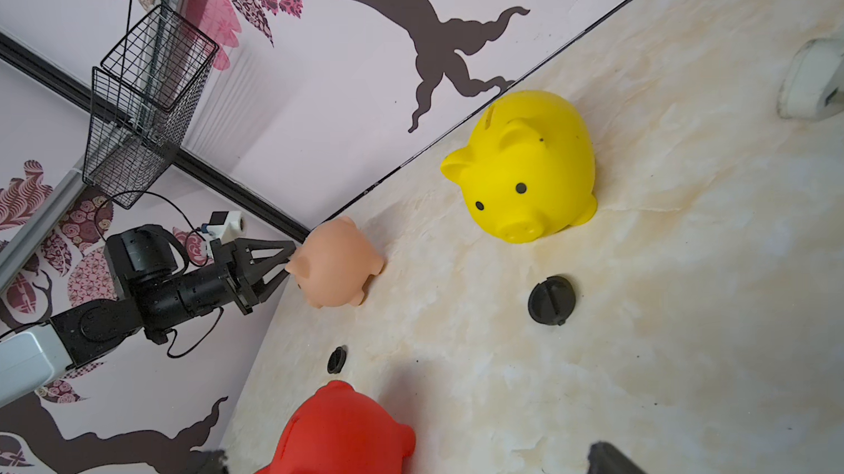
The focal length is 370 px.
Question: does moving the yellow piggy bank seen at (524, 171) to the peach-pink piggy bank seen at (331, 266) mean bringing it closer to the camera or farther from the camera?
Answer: farther

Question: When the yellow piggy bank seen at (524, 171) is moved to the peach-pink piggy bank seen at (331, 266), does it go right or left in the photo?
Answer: left

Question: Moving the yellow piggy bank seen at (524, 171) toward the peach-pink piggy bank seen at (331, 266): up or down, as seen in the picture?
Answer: down

